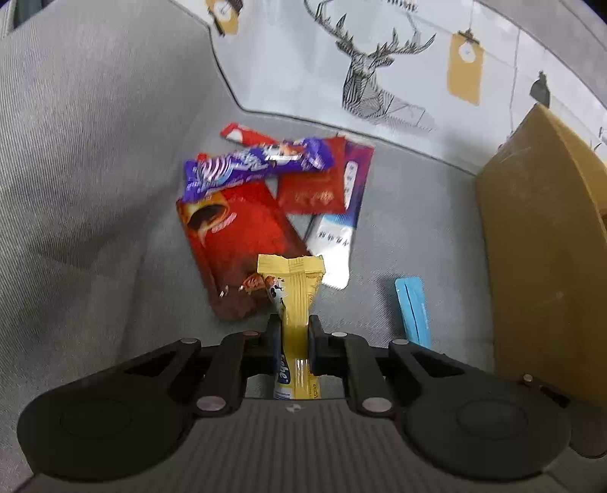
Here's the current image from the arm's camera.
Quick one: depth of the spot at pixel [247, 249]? 0.201 m
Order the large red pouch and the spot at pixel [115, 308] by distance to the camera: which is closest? The spot at pixel [115, 308]
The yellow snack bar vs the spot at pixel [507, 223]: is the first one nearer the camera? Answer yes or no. Yes
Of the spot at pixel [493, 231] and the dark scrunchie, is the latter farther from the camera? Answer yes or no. Not in view
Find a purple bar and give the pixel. [258, 163]
